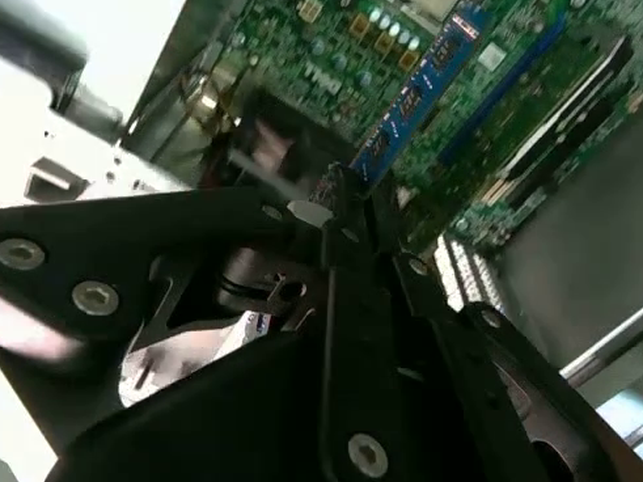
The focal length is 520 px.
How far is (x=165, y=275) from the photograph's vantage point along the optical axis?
0.095 meters

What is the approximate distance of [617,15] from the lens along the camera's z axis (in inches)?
12.19

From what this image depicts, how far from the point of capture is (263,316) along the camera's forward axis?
0.119 m

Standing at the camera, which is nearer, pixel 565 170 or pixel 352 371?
pixel 352 371

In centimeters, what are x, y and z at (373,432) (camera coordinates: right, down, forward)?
(0.7, 2.6, 7.0)

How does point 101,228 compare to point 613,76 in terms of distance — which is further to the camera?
point 613,76

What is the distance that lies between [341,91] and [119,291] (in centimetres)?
28.9

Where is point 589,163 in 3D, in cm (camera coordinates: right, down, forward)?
(18.4, -5.3, 35.6)

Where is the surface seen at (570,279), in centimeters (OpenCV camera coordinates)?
(15.0, 2.3, 31.4)

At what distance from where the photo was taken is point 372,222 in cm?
14.6

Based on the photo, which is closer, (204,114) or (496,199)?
(204,114)

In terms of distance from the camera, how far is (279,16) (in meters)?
0.318

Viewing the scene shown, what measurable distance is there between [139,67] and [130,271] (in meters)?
0.140

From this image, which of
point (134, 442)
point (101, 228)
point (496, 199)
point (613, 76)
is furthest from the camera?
point (496, 199)

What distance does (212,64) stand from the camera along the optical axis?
0.337 meters

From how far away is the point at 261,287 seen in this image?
0.114 metres

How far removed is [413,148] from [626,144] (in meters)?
0.136

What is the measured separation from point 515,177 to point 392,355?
0.776 ft

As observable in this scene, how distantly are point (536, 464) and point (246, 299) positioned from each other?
2.48 inches

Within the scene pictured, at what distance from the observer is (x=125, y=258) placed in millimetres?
83

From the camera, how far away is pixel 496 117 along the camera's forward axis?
0.318m

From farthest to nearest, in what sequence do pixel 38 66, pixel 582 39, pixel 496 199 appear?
pixel 496 199 → pixel 582 39 → pixel 38 66

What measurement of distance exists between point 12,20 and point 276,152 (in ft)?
0.408
